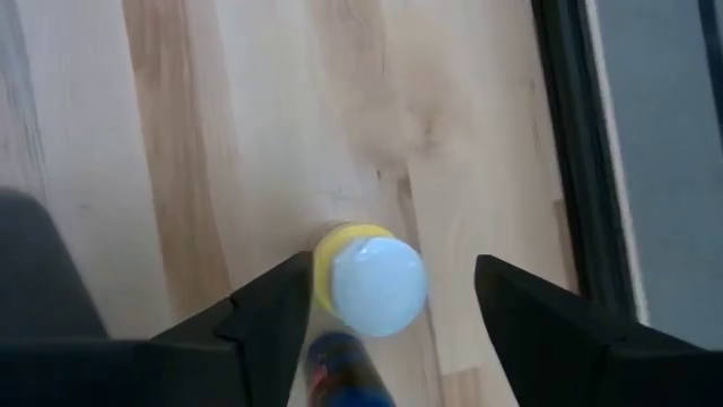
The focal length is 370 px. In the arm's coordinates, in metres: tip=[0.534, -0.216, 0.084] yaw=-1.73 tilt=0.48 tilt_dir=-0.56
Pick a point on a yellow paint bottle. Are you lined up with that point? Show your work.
Yellow paint bottle: at (367, 280)
Where the gripper would land: (398, 267)
Gap right in the picture ≈ -0.013 m
Gap up in the picture ≈ -0.001 m
Picture right, in the arm's axes = (cos(yaw), sin(yaw)) = (cos(-1.73), sin(-1.73)) = (-0.159, -0.987)
Picture up, in the arm's axes = (-sin(yaw), cos(yaw)) = (0.987, -0.159)
Move = gap right × picture right + gap up × picture up = -0.013 × (-0.159, -0.987) + (-0.001) × (0.987, -0.159) = (0.001, 0.013) m
Goal = tip + move = (0.534, -0.216) + (0.001, 0.013) = (0.535, -0.203) m
Distance to move = √(0.001² + 0.013²) = 0.013 m
Lined up (within 0.02 m)? 0.013 < 0.02, so yes
